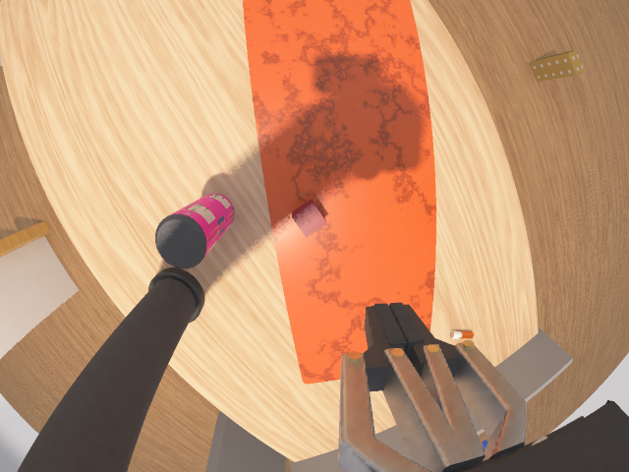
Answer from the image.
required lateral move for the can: left
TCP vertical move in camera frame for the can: up
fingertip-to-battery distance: 16.4 inches
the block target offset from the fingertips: left: 1.6 inches / up: 0.3 inches / forward: 8.5 inches
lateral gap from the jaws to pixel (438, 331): right: 7.4 inches
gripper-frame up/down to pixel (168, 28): up: 11.1 inches
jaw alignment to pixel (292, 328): left: 2.8 inches / down: 6.9 inches
